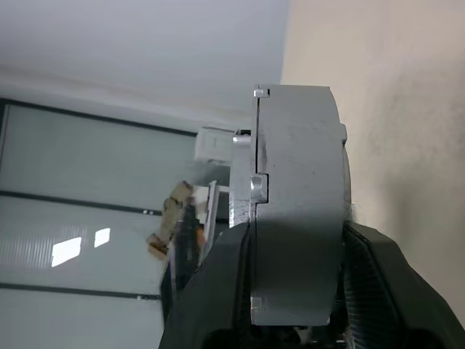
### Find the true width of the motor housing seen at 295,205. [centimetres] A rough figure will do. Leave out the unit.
4

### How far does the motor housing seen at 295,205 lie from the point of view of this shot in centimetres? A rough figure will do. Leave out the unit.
9

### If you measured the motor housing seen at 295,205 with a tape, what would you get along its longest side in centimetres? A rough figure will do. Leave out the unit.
8

